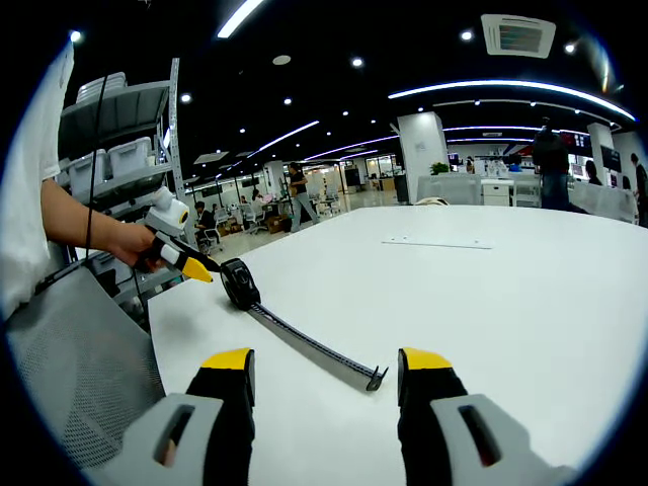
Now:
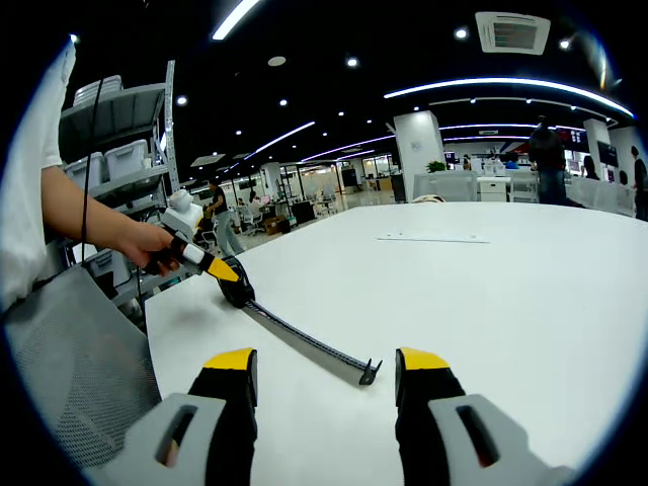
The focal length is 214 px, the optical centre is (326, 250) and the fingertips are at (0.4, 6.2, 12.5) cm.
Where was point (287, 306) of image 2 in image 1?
[289, 307]
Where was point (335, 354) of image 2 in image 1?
[342, 360]
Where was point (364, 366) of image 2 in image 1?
[371, 372]
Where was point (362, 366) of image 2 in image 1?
[369, 372]
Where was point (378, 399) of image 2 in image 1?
[383, 403]
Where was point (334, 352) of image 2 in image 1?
[341, 358]
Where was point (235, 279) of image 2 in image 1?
[240, 282]
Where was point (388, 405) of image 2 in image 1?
[391, 407]
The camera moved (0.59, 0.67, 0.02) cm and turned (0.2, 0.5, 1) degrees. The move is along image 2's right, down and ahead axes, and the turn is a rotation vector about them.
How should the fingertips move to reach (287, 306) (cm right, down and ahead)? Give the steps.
In image 1: (289, 307)
Lens distortion: small
With the camera's turn undone = (289, 307) rotated by (-0.2, -0.5, -1) degrees = (288, 309)
Parallax in y = 309 - 306 = 3 px, too small to triangulate
Depth by eye ~ 33.2 cm
Right of the camera ~ -6.4 cm
Down from the camera ~ 9.0 cm
From the fingertips = (right, down, depth) - fingertips = (-6.4, 9.0, 33.2) - (0.4, 6.2, 12.5) = (-6.8, 2.8, 20.7) cm
Between the fingers? no
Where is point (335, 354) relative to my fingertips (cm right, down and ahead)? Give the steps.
In image 1: (342, 360)
Lens distortion: small
With the camera's turn undone = (342, 360) rotated by (-0.2, -0.5, -1) degrees = (342, 361)
Parallax in x = 342 - 335 = 7 px, too small to triangulate
Depth by eye ~ 19.0 cm
Right of the camera ~ 0.9 cm
Down from the camera ~ 10.2 cm
From the fingertips = (right, down, depth) - fingertips = (0.9, 10.2, 19.0) - (0.4, 6.2, 12.5) = (0.5, 4.0, 6.5) cm
Between the fingers? no
